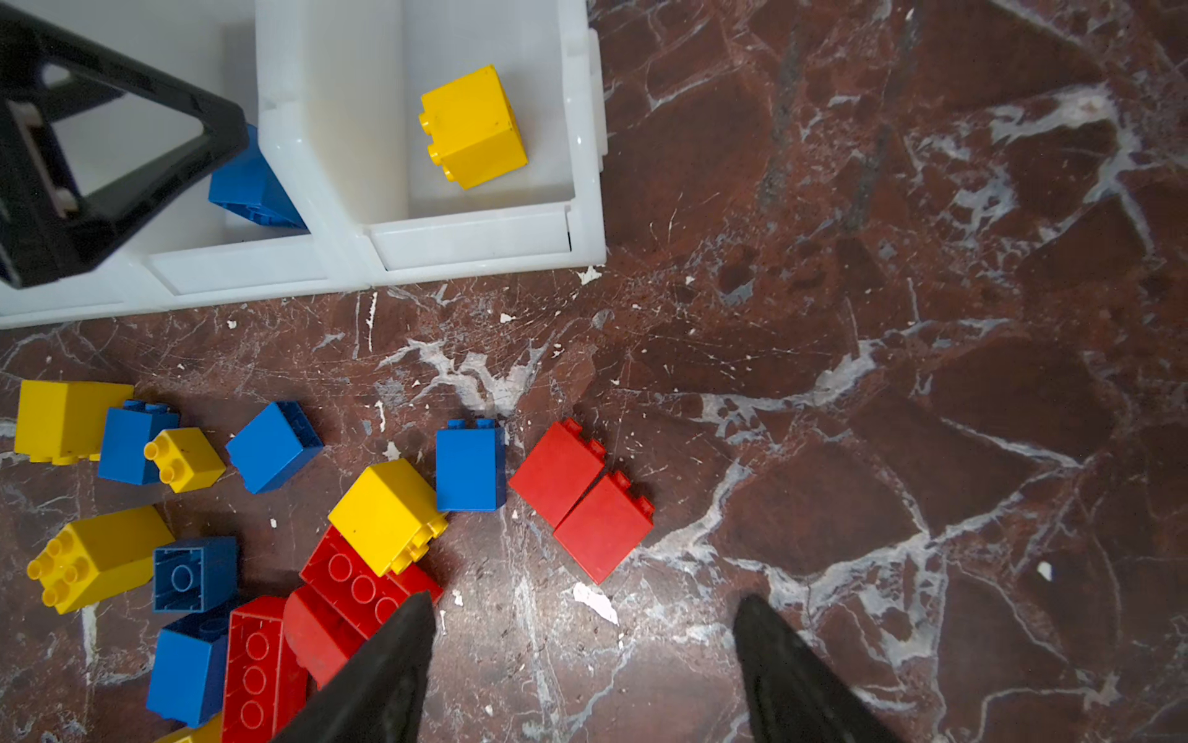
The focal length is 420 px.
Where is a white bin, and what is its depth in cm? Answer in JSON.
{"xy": [344, 60], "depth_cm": 18.5}
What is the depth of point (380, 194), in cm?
20.5
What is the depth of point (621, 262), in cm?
22.0
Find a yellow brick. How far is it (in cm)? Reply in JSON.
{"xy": [93, 563], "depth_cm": 21.5}
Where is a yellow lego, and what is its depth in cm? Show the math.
Position in the image: (468, 119)
Edge pixels: (428, 148), (513, 112)
Size in the image = √((513 - 428)² + (148 - 112)²) = 92 px
Physical size ≈ 4.4 cm
Distance = focal length × physical size / size in the image = 420 × 4.4 / 92 = 20.1 cm
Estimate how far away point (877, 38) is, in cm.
20.8
